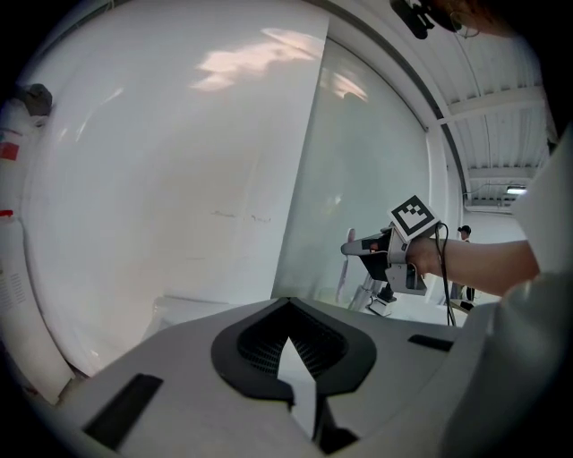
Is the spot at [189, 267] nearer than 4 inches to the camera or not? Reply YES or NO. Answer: NO
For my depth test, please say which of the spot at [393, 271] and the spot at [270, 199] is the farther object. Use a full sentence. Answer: When the spot at [393, 271] and the spot at [270, 199] are compared by camera distance, the farther is the spot at [270, 199].
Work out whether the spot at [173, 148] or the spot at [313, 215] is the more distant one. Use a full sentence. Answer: Comparing the spot at [173, 148] with the spot at [313, 215], the object at greater depth is the spot at [313, 215].
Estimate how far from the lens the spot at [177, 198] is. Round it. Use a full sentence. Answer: The scene depth at the spot at [177, 198] is 8 inches.
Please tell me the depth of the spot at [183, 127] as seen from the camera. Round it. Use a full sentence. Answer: The distance from the camera to the spot at [183, 127] comes out to 8 inches.
